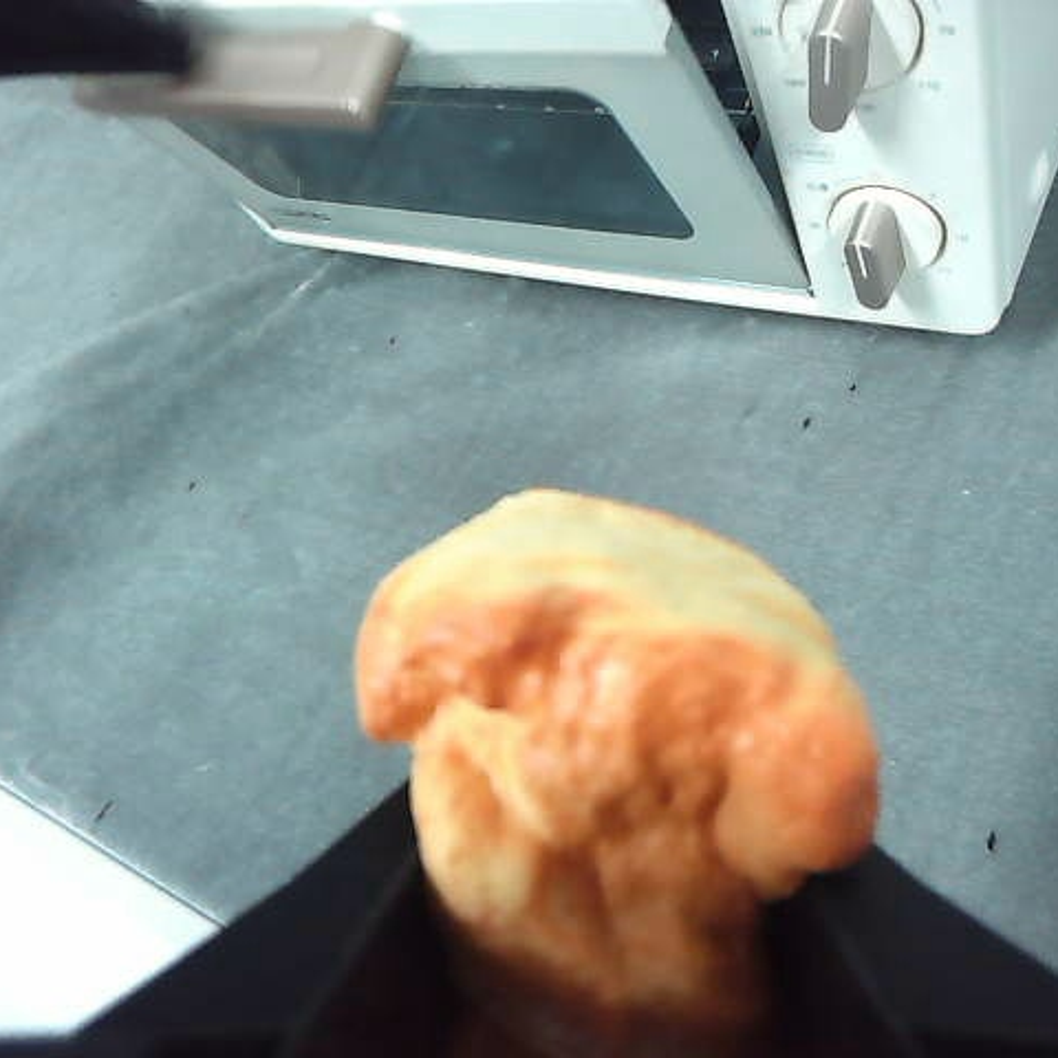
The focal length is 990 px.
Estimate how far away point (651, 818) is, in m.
0.08
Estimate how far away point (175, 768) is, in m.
0.42
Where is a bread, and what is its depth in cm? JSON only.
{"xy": [611, 717], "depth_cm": 7.5}
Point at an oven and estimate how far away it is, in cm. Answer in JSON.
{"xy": [933, 201], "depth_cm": 29.3}
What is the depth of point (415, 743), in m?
0.08
